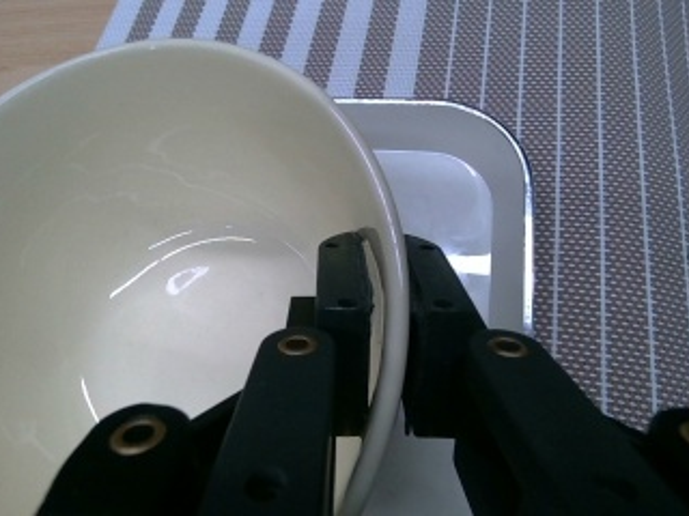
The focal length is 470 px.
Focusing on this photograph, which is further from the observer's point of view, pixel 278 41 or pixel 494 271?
pixel 278 41

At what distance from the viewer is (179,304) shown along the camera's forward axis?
160 mm

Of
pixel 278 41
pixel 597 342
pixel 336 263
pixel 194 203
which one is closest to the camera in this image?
pixel 336 263

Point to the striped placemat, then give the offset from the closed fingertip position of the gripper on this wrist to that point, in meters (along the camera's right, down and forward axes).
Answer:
[638, 140], offset (0.090, -0.045, 0.042)

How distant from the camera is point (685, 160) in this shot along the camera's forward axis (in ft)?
0.506

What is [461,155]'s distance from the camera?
0.157 meters

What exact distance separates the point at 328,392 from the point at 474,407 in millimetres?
24

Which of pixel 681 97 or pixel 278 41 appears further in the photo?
pixel 278 41

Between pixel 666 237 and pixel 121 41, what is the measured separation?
234 millimetres

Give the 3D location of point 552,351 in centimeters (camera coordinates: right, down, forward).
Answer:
(5.9, 2.6, 13.3)

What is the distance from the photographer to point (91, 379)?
15.2 centimetres

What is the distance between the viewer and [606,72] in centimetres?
16.5

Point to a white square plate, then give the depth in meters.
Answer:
[468,181], 0.156 meters

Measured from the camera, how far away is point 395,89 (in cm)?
17.7

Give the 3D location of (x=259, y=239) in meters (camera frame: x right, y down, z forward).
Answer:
(-0.030, -0.006, 0.162)

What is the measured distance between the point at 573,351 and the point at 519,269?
1.06 inches

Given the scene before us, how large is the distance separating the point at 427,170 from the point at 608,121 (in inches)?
2.47

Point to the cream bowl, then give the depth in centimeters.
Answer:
[119, 282], 16.1 centimeters

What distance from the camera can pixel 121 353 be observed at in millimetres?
154

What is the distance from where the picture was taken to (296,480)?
0.048 metres
